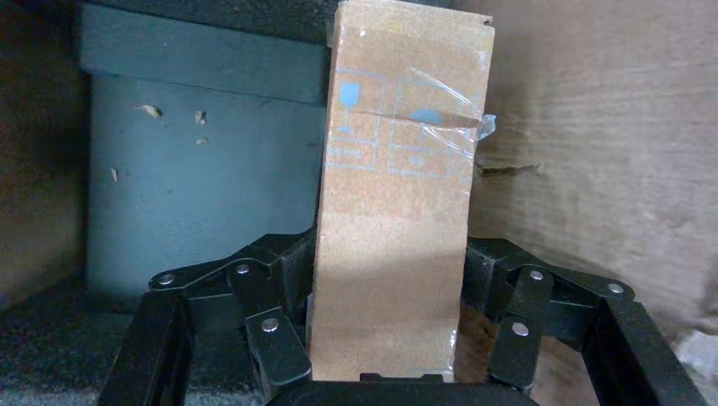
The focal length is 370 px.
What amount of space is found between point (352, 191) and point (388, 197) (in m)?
0.012

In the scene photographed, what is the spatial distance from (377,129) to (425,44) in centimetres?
3.2

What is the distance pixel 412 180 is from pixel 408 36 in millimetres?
46

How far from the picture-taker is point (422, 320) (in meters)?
0.128

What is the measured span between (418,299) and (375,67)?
0.257ft

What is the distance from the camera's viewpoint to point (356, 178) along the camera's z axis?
12.1cm

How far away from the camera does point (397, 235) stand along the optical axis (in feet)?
0.407

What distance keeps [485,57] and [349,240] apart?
75 millimetres

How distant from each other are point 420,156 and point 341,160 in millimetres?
26

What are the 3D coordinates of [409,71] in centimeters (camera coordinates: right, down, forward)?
(1.5, -4.4, 11.9)

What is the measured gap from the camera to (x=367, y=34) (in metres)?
0.117

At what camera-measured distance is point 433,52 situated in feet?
0.391

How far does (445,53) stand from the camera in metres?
0.120

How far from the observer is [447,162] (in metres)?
0.124

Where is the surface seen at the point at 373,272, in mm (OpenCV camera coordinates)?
(4, 22, 124)

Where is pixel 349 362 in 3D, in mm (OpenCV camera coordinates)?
(-4, 53, 126)

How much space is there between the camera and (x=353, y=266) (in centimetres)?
12.3

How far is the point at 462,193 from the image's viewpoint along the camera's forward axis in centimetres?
12.5
